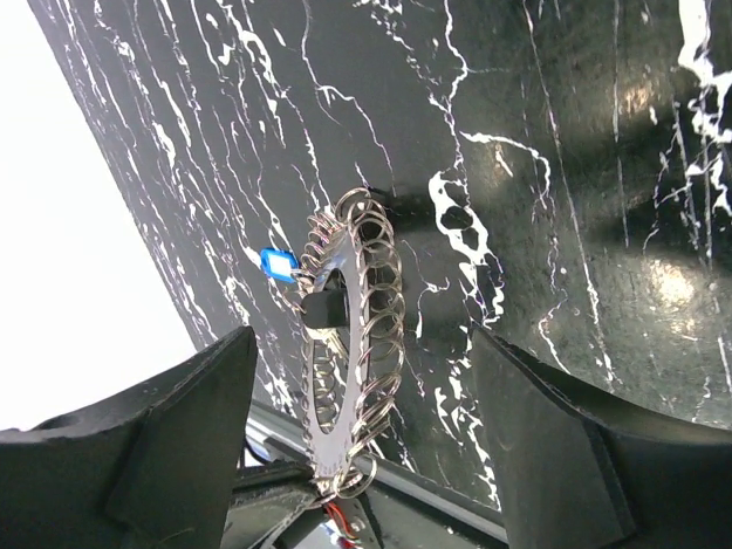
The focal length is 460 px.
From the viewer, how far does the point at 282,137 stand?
0.269m

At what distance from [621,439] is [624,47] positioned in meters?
0.115

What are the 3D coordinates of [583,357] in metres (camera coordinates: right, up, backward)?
(0.086, -0.033, -0.180)

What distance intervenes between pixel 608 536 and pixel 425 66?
16.4 cm

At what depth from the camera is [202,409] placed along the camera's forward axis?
3.85 inches

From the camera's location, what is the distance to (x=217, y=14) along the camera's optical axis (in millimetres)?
266

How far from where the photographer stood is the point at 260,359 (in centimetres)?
46.8

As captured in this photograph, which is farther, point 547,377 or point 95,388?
point 95,388

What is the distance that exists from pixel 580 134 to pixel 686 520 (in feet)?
0.402

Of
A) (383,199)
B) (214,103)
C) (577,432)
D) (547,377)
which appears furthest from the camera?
(214,103)

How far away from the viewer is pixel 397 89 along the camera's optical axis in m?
0.192

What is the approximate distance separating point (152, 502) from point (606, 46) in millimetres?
157

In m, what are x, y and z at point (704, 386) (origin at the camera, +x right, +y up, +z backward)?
(0.112, -0.037, -0.150)

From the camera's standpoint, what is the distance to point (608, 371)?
174 millimetres

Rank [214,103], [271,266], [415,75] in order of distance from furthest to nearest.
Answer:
[271,266]
[214,103]
[415,75]

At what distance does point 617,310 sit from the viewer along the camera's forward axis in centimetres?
16.1

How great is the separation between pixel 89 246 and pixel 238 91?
1.512 ft

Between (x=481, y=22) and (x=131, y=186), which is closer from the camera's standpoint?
(x=481, y=22)

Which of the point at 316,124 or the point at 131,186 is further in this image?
the point at 131,186

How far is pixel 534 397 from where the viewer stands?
0.300ft

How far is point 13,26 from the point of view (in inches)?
22.83

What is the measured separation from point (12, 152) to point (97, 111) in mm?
155

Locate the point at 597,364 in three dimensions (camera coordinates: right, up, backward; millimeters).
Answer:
(90, -35, -176)
